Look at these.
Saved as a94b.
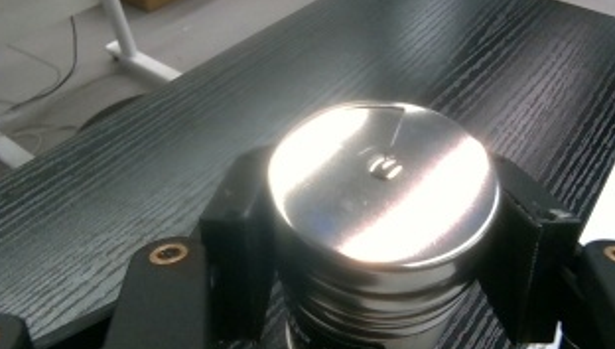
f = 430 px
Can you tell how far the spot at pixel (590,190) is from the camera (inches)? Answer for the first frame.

About 7 in.

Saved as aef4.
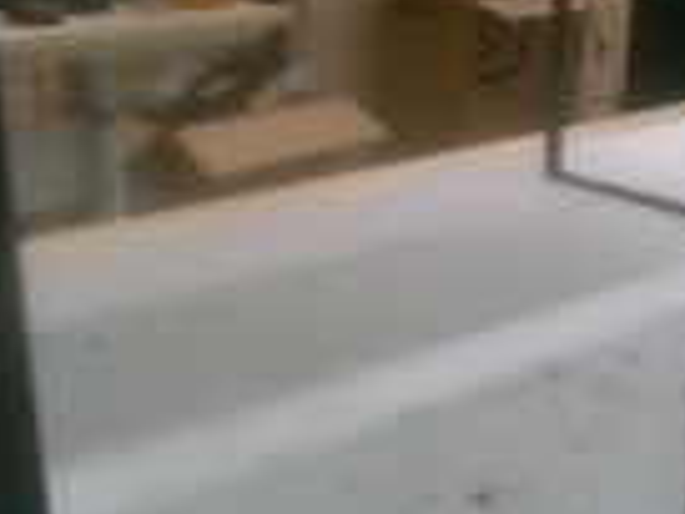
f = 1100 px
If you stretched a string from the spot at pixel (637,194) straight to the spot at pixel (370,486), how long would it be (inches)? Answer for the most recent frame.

About 12 in.

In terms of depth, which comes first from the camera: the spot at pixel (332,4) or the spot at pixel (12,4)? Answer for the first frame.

The spot at pixel (332,4).

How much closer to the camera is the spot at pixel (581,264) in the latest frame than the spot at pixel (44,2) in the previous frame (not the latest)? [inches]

39 in.

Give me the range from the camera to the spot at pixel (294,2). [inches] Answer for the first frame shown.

About 85 in.

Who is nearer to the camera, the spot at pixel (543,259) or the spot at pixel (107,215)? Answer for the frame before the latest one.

The spot at pixel (543,259).

